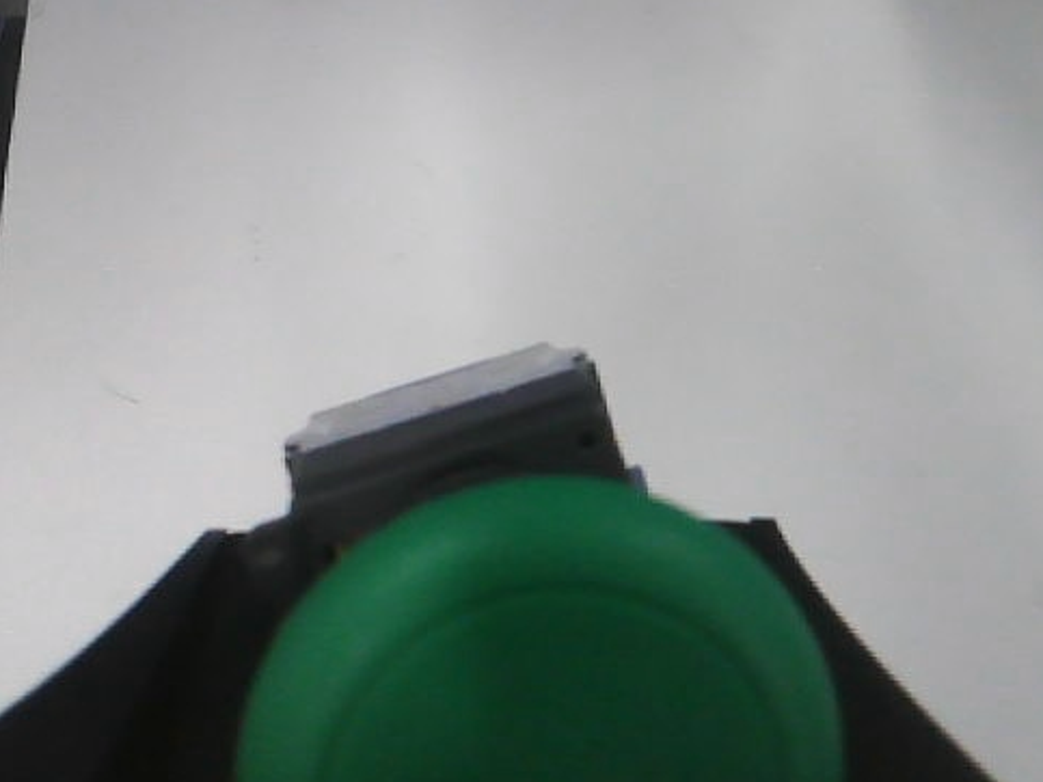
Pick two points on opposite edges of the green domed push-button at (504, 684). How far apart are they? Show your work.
Actual span ≈ 4.4 cm
Opposite edges: (253, 684), (834, 684)
Span in pixels = 834 - 253 = 581 px
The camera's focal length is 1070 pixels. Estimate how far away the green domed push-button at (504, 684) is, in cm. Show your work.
Distance = focal length * actual span / span in pixels = 1070 * 4.4 / 581 = 8.1 cm
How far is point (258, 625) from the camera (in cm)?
10.4
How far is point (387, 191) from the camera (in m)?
0.433
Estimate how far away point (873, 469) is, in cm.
38.5
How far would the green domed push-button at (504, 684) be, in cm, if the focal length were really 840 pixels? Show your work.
Distance = focal length * actual span / span in pixels = 840 * 4.4 / 581 = 6.4 cm
